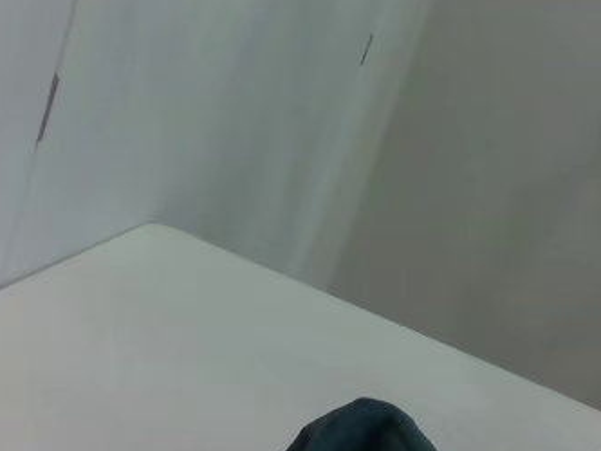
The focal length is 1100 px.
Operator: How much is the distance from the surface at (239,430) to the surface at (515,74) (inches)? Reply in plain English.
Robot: approx 46.3 in
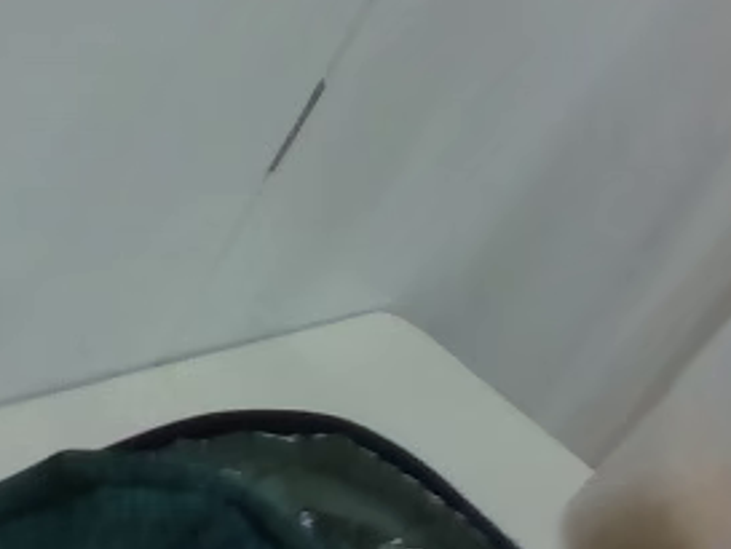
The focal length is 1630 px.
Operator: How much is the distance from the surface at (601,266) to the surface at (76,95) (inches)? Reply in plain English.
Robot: approx 30.2 in
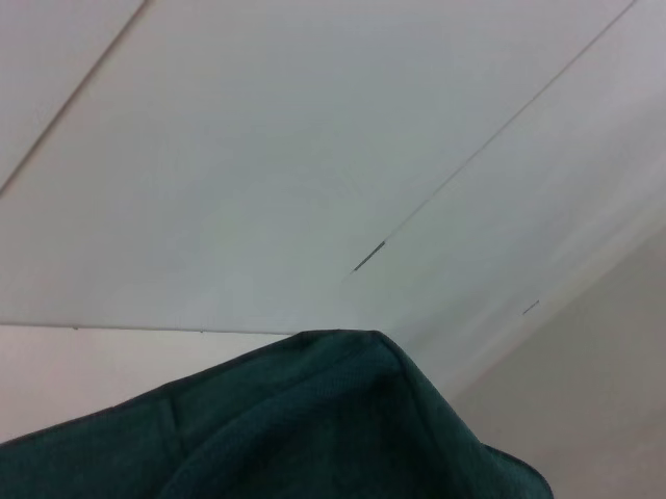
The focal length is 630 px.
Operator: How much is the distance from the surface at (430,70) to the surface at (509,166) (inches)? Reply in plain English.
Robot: approx 9.7 in
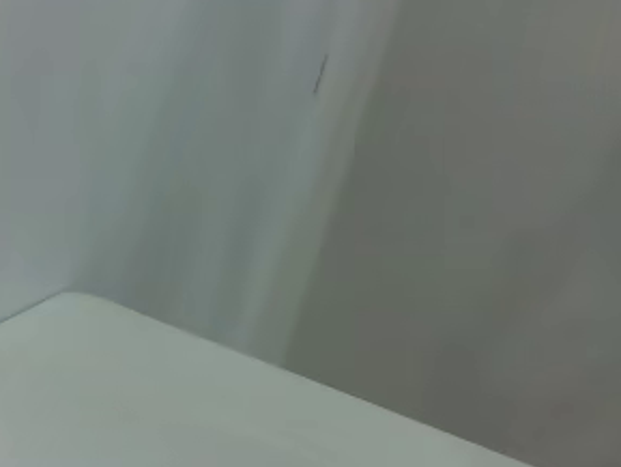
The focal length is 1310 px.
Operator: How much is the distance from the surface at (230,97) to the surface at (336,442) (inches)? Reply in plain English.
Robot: approx 15.5 in
